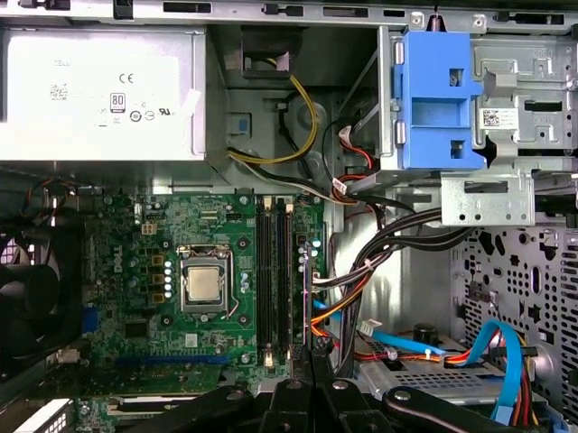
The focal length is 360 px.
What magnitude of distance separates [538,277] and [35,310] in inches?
14.40

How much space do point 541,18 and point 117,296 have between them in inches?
15.73

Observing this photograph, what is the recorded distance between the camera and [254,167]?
0.35m

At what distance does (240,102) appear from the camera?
36.6 cm

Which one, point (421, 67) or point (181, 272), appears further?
point (181, 272)

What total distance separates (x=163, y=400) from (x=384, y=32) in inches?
12.03

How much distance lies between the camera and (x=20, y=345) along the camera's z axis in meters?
0.23

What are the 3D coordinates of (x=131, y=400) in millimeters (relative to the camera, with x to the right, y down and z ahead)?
(-124, 142, 277)

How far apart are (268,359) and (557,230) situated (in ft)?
0.86

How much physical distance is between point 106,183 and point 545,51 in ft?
1.17

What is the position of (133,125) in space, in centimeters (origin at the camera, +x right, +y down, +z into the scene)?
(-9.2, -5.6, 21.0)

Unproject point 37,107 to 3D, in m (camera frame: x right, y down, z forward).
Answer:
(-0.148, -0.066, 0.207)

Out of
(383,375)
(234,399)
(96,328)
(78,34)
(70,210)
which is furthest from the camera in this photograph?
(96,328)

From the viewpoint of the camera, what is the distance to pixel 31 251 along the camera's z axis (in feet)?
0.81

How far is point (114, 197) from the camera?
1.142 ft

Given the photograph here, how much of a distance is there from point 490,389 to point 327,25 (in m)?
0.27

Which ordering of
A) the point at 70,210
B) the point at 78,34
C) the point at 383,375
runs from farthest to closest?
the point at 70,210, the point at 383,375, the point at 78,34

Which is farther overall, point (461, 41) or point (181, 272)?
point (181, 272)

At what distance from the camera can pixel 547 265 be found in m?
0.26

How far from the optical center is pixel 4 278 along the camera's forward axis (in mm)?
223

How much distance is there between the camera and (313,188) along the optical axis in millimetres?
351

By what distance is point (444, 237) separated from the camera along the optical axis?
261 millimetres

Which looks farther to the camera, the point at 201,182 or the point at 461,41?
the point at 201,182
